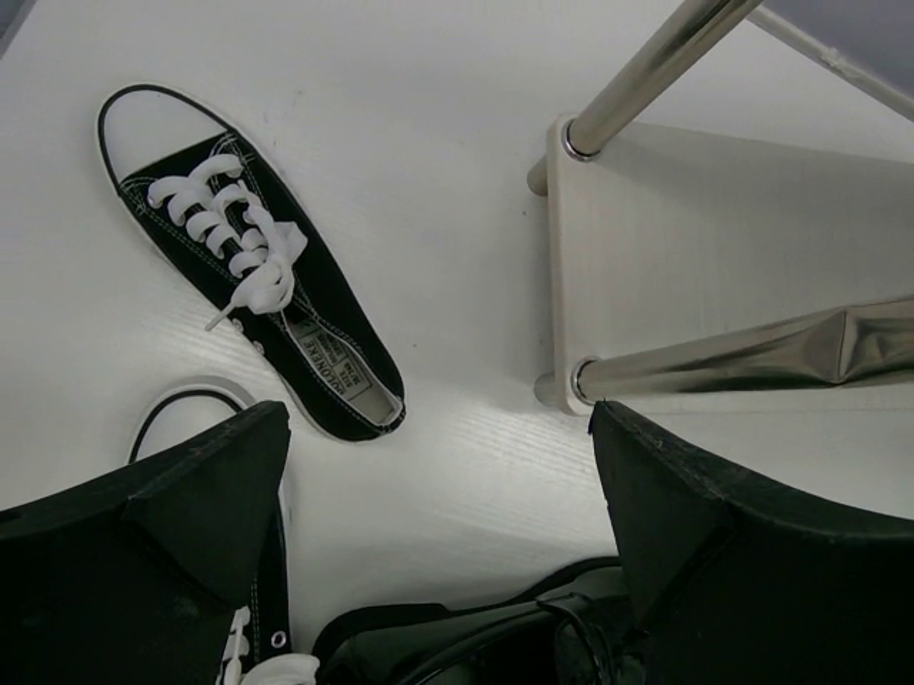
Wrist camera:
Question: Would the sneaker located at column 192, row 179 be in the half of this photo touching the neighbouring image if the neighbour went on the right?
Answer: no

Question: To move the sneaker toward the middle of the image, do I slide it right or left?
Answer: right

